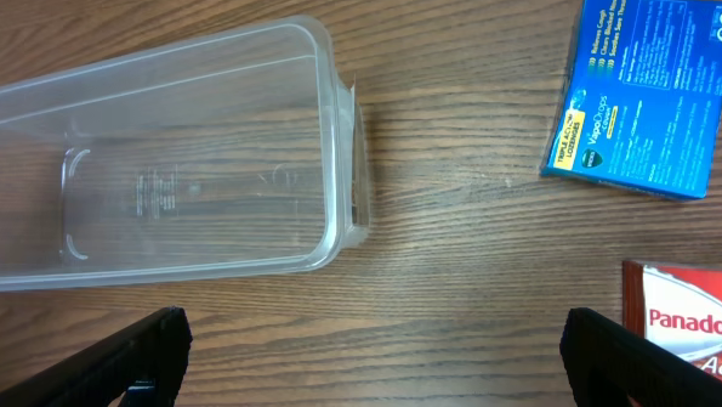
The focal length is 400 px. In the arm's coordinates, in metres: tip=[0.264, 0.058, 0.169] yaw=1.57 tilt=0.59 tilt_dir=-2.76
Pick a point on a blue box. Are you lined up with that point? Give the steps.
Blue box: pixel (655, 44)
Spot straight below the gripper: (436, 266)
Gap right in the picture ≈ 0.130 m
Gap up in the picture ≈ 0.131 m
Picture right, in the arm's axes = (cos(yaw), sin(yaw)) = (cos(1.57), sin(1.57)) = (0.001, 1.000)
Picture up, in the arm's axes = (-sin(yaw), cos(yaw)) = (-1.000, 0.001)
Move = gap right × picture right + gap up × picture up = 0.130 × (0.001, 1.000) + 0.131 × (-1.000, 0.001) = (-0.131, 0.130) m
New position = tip + move = (0.264, 0.058) + (-0.131, 0.130) = (0.133, 0.188) m
Length of the move = √((-0.131)² + 0.130²) = 0.185 m
Lined up (within 0.02 m)? 0.185 ≥ 0.02, so no
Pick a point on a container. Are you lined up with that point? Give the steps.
Container: pixel (175, 152)
Spot straight below the gripper: (436, 266)
Gap right in the picture ≈ -0.222 m
Gap up in the picture ≈ 0.090 m
Picture right, in the arm's axes = (cos(yaw), sin(yaw)) = (cos(1.57), sin(1.57)) = (0.001, 1.000)
Picture up, in the arm's axes = (-sin(yaw), cos(yaw)) = (-1.000, 0.001)
Move = gap right × picture right + gap up × picture up = -0.222 × (0.001, 1.000) + 0.090 × (-1.000, 0.001) = (-0.090, -0.222) m
New position = tip + move = (0.264, 0.058) + (-0.090, -0.222) = (0.174, -0.164) m
Length of the move = √((-0.090)² + (-0.222)²) = 0.240 m
Lined up (within 0.02 m)? 0.240 ≥ 0.02, so no
